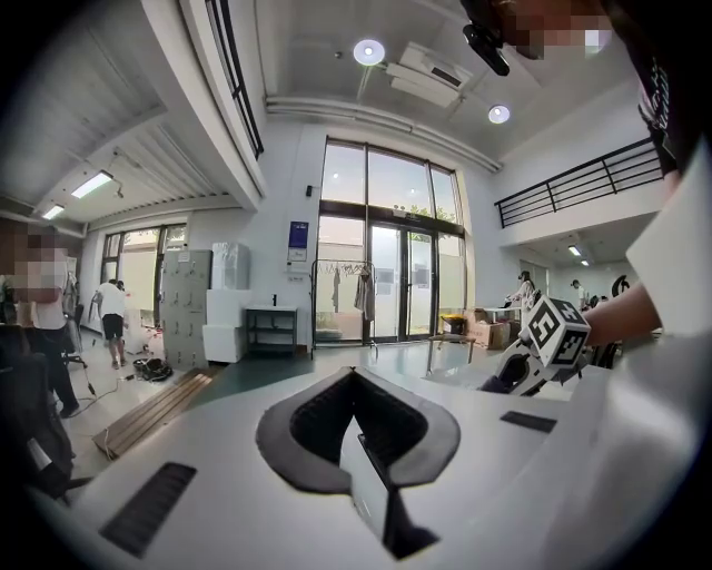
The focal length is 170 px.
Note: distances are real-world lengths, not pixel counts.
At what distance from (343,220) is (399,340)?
2.494 metres

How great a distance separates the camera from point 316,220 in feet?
8.506

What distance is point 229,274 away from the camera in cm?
196.3

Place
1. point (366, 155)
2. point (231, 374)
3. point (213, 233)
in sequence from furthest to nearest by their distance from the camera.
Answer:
point (366, 155) → point (213, 233) → point (231, 374)

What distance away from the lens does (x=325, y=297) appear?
2779mm

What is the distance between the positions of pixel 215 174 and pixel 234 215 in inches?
38.60

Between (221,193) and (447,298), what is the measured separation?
4.712 meters

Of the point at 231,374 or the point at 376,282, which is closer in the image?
the point at 231,374

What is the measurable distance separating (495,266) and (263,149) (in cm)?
557.4

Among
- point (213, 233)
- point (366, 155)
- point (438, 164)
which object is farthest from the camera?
point (438, 164)

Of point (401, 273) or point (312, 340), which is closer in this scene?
point (312, 340)

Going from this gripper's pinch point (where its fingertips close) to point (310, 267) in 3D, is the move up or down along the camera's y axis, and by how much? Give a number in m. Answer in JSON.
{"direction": "up", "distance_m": 0.334}

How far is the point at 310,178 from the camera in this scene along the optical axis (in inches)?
101.82

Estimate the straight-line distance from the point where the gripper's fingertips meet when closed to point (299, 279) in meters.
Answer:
2.540

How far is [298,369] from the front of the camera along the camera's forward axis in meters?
1.960

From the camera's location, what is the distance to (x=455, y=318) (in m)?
3.087

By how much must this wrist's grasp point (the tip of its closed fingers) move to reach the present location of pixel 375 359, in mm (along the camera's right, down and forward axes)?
(361, 1042, 2270)

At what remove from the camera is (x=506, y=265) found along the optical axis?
11.289 feet

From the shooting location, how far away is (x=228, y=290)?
1900mm

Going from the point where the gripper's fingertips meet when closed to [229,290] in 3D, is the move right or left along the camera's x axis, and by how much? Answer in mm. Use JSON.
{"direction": "left", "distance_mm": 1571}

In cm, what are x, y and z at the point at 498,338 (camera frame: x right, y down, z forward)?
(277.5, 99.8, 247.5)

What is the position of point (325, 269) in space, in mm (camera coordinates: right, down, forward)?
(-425, -266, 2788)

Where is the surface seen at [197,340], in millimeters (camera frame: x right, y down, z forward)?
(-2107, 748, 1780)

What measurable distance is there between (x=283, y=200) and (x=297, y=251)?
89.3 centimetres

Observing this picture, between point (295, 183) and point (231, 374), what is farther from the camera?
point (295, 183)

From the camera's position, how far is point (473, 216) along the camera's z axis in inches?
128.82

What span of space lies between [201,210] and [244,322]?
2051 mm
